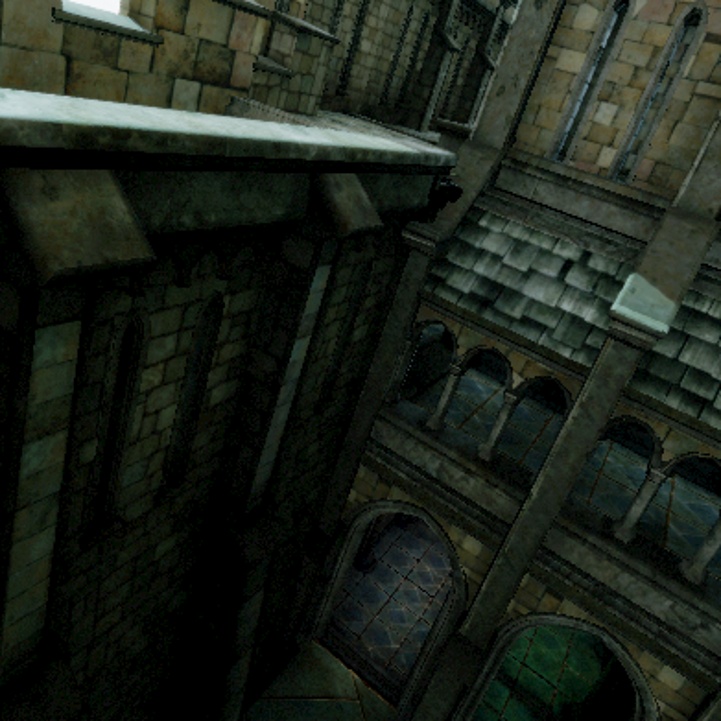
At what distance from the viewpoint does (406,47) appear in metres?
15.3

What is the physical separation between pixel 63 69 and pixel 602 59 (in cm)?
986

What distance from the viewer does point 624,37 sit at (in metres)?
8.35

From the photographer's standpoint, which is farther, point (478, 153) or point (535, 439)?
point (535, 439)

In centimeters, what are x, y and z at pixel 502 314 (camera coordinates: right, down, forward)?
(212, -75, 902)

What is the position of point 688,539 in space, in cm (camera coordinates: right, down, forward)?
(603, 322, 1170)

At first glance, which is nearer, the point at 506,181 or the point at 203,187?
the point at 203,187

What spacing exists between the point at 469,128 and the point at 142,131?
33.9ft

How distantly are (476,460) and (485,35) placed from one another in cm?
1519

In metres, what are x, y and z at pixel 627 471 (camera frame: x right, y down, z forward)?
(5.67, 2.27, 13.28)

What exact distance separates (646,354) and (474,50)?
14587 mm

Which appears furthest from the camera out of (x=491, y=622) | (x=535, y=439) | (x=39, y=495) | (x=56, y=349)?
(x=535, y=439)

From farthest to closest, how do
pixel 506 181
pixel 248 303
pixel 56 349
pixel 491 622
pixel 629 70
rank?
pixel 491 622, pixel 506 181, pixel 629 70, pixel 248 303, pixel 56 349

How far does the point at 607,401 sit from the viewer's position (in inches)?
332

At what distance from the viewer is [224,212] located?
4.97 metres

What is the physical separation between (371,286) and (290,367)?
2.61m

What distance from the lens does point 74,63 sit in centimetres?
688

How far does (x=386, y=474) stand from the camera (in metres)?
10.7

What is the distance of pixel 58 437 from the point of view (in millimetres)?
4330

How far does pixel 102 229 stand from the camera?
348cm

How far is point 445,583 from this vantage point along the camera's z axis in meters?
16.2

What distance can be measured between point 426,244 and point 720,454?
15.8 ft

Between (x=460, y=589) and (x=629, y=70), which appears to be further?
(x=460, y=589)
